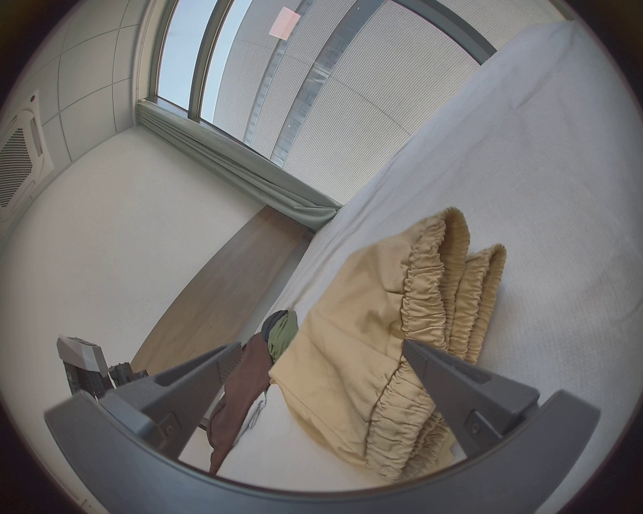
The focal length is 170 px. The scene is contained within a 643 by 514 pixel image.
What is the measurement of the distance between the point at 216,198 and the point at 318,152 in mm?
838

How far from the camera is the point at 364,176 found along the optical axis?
1.039 m

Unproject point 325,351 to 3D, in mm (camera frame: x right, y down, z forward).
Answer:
(5, 93, 160)

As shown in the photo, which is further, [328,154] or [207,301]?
[328,154]

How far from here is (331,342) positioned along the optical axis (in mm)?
160

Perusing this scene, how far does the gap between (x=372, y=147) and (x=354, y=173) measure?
201 mm

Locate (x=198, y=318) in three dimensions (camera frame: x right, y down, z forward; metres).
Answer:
(-0.639, 0.317, 0.772)

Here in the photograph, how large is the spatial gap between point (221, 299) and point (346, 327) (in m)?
0.930

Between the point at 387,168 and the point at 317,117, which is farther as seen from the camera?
the point at 317,117

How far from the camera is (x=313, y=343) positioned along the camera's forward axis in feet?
0.633

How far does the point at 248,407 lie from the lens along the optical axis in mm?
293

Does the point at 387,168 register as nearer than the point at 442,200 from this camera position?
No

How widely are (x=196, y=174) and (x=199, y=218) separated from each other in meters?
0.477

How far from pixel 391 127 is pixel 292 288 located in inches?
40.21

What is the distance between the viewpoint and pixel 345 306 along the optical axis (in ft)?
0.633

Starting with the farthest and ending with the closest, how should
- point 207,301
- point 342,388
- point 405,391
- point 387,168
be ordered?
point 207,301 → point 387,168 → point 342,388 → point 405,391

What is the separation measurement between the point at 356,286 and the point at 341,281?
0.133 feet

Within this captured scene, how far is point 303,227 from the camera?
1369 millimetres

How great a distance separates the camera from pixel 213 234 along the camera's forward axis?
1052 mm

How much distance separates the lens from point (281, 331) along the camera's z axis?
0.409 meters

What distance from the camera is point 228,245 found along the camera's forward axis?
3.408 feet

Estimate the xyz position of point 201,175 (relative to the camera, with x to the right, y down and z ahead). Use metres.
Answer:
(-0.994, -0.689, 1.196)

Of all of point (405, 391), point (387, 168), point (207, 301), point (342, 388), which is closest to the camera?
point (405, 391)
